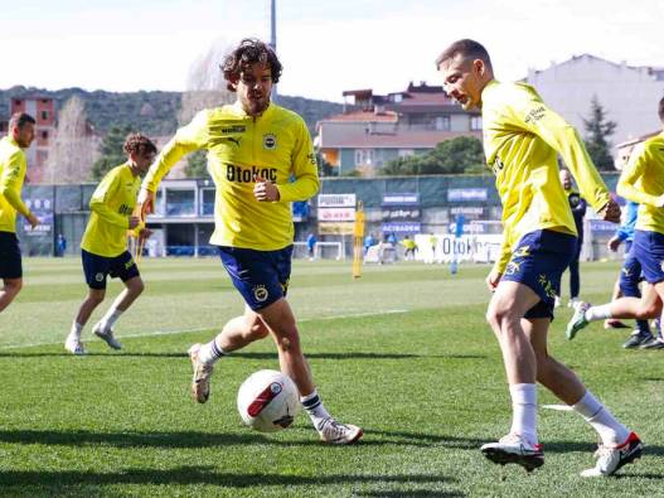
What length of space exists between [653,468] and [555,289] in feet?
3.25

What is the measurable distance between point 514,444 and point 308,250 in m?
46.3

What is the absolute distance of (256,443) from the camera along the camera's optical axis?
594cm

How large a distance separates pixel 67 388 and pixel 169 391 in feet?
2.46

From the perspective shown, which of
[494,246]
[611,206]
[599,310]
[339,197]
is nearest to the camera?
[611,206]

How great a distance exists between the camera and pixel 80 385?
8.19 meters

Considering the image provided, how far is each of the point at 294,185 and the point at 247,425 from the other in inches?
52.8

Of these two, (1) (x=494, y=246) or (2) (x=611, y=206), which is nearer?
(2) (x=611, y=206)

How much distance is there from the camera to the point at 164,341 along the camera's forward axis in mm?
11624

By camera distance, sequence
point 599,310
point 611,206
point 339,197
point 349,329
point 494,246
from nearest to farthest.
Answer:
point 611,206
point 599,310
point 349,329
point 494,246
point 339,197

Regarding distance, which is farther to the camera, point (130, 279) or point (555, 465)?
point (130, 279)

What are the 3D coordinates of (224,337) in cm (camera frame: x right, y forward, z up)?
(-63, 657, -52)

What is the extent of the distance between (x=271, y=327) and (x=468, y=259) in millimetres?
38829

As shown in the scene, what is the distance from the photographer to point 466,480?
16.5 ft

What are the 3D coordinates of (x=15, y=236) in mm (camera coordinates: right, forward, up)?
(-3039, 10706, 121)

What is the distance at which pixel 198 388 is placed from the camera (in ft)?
22.0

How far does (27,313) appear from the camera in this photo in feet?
52.0

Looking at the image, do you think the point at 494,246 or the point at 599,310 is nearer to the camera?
the point at 599,310

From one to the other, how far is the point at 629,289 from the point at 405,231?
37.4 metres

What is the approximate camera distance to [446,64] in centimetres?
541

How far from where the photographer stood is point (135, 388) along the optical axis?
8.02 metres

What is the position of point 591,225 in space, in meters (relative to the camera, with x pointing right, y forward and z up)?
(10.17, 43.85, 0.94)

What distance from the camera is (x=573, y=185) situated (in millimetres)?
20888
